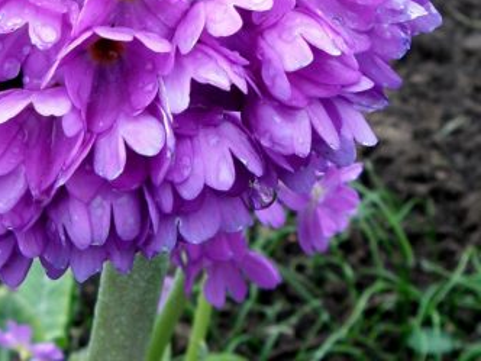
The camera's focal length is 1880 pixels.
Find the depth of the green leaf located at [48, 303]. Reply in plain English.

The depth of the green leaf located at [48, 303] is 30.9 cm.

